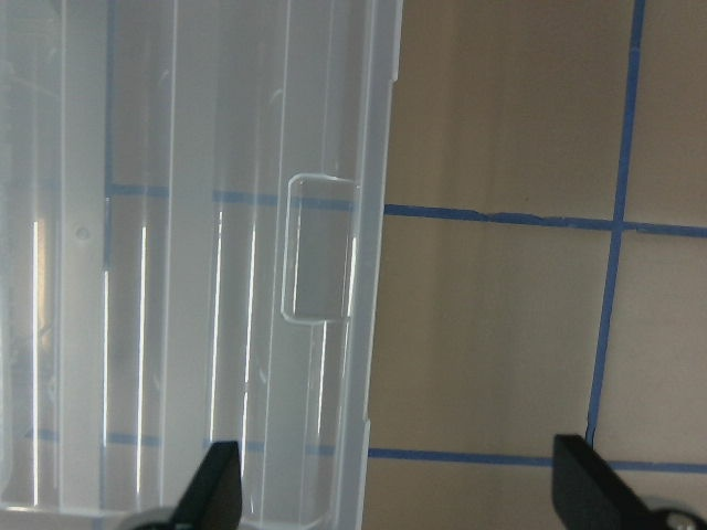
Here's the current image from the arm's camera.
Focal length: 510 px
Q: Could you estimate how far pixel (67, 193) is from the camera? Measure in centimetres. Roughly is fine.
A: around 47 centimeters
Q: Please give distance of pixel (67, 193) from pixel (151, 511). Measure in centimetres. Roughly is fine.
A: around 32 centimeters
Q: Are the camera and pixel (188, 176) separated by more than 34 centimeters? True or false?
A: true
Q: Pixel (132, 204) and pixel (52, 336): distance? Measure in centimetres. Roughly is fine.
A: around 15 centimeters
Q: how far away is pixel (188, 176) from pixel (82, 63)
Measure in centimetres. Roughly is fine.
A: around 13 centimeters
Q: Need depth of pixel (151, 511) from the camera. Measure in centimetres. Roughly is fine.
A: around 50 centimeters
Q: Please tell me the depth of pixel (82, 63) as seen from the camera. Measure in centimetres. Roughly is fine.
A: around 45 centimeters
